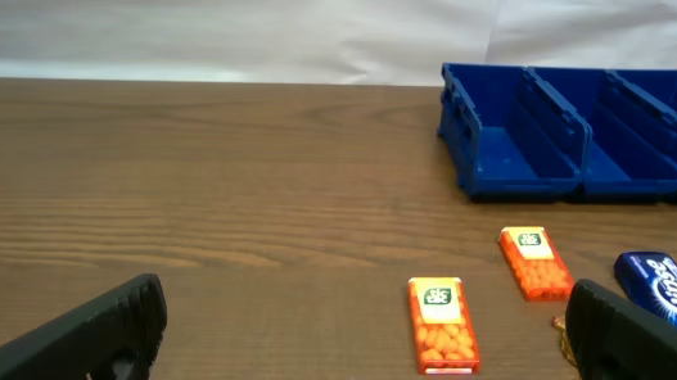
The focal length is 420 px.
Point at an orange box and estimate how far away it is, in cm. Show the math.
Pixel: (441, 321)
Opposite edges: (414, 329), (470, 321)
Apparent size = √((470 − 414)² + (329 − 321)²) = 57 px
Actual size ≈ 3.8 cm
Distance = focal length × actual size ÷ apparent size = 420 × 3.8 ÷ 57 = 28.0 cm
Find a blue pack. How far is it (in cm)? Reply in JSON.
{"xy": [658, 288], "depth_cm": 28.5}
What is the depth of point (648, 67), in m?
0.615
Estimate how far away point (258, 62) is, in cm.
59.6
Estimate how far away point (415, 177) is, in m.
0.427
